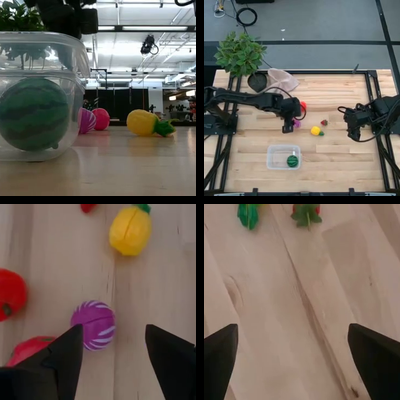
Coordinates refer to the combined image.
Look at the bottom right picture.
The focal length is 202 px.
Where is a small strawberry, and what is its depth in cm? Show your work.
Pixel: (305, 207)
Edges: (292, 210), (319, 210)
Apparent size = 319 - 292 = 27 px
Actual size ≈ 3.1 cm
Distance from the camera = focal length * actual size / apparent size = 202 * 3.1 / 27 = 23.2 cm
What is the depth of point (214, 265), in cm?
26.4
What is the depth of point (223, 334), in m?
0.089
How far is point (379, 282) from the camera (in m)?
0.250
